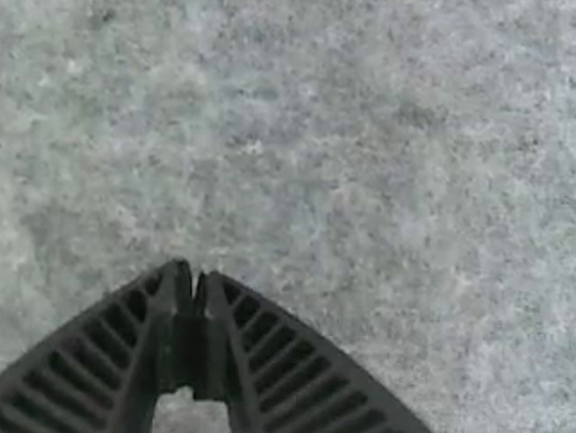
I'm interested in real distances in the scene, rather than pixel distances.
The distance from the point at column 219, row 320 to the point at column 92, row 218 is 38 millimetres.
The difference in camera distance, the point at column 564, row 335 minus the point at column 92, row 218, is 27 millimetres.
The direct distance between the point at column 564, row 335 and the point at column 58, row 65 works out to 113 millimetres.
The direct distance between the point at column 340, row 171 and the point at column 29, row 108 works out to 59 millimetres.
Seen from the camera, the point at column 58, row 65 lies at a depth of 142 millimetres.
Weighing the point at column 219, row 320 against the point at column 29, row 108 for camera distance, the nearer is the point at column 219, row 320.
The camera is separated from the point at column 340, row 171 by 157 millimetres.
The depth of the point at column 569, row 142 is 174 millimetres.
